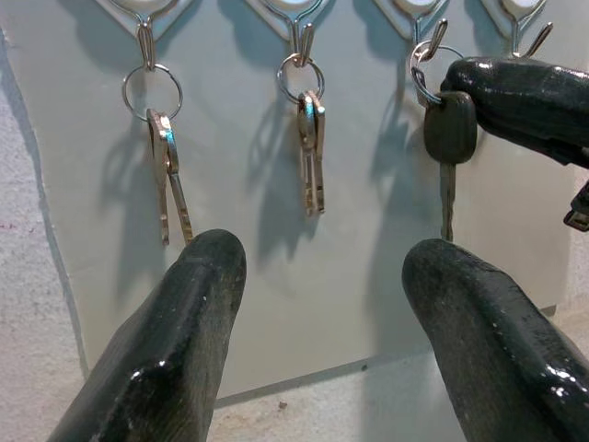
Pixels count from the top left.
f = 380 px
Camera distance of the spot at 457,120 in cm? 15.6
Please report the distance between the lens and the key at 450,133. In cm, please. 16.1
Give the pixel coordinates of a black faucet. not found
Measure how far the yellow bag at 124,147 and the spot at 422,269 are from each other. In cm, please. not in this picture
